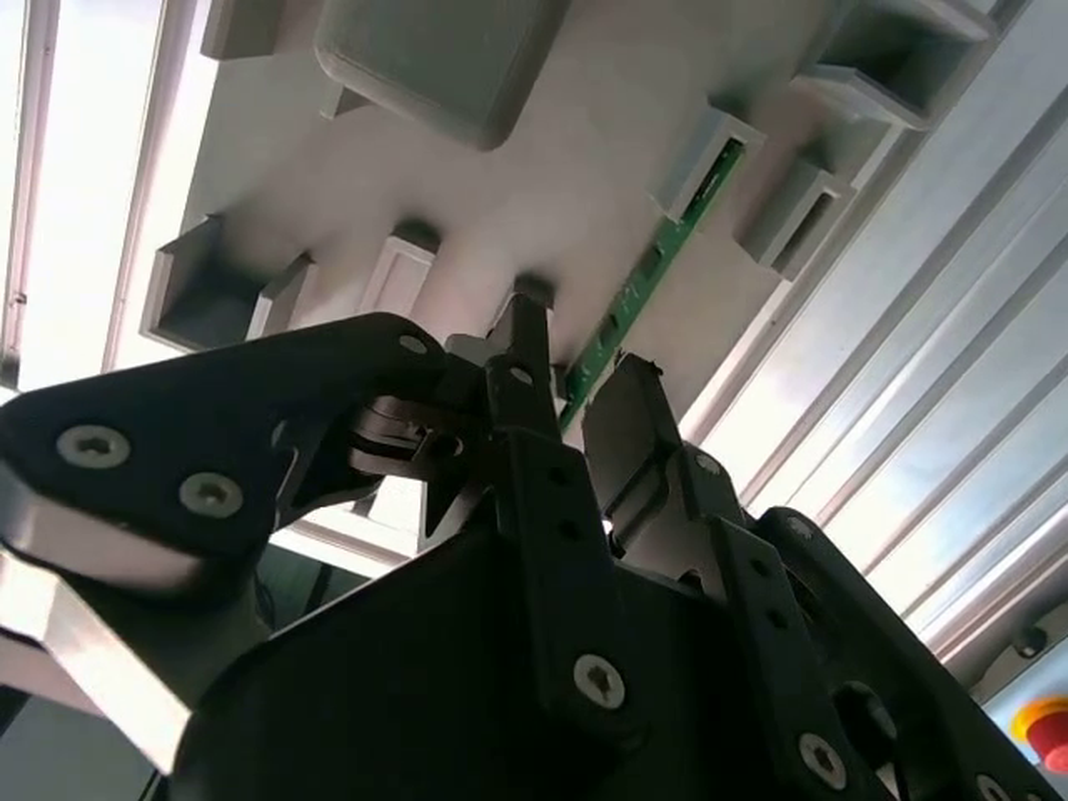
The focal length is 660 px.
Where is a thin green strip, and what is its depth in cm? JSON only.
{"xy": [673, 234], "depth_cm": 22.4}
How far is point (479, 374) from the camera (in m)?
0.120
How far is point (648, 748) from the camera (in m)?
0.068
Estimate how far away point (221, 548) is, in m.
0.066
